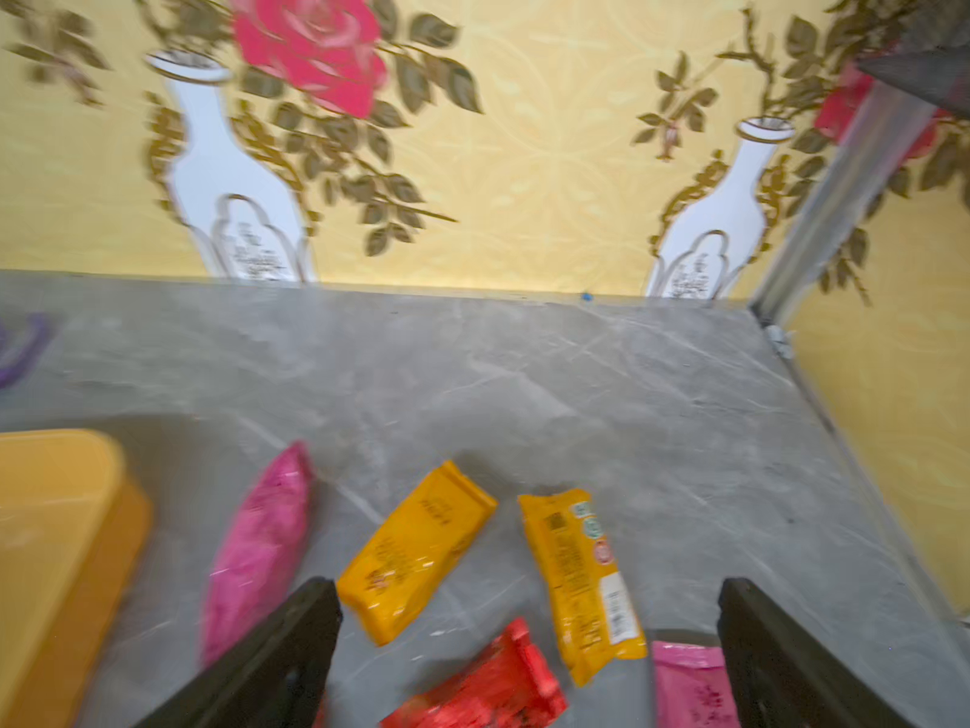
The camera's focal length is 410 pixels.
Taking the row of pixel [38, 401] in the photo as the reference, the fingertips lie below it.
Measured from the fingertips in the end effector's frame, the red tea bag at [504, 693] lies 0.011 m left, 0.175 m down and 0.070 m forward.
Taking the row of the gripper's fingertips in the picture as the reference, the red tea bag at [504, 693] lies below it.
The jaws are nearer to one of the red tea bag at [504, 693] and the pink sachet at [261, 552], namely the red tea bag.
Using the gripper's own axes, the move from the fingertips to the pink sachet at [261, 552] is 0.165 m left, 0.126 m down and 0.118 m forward.
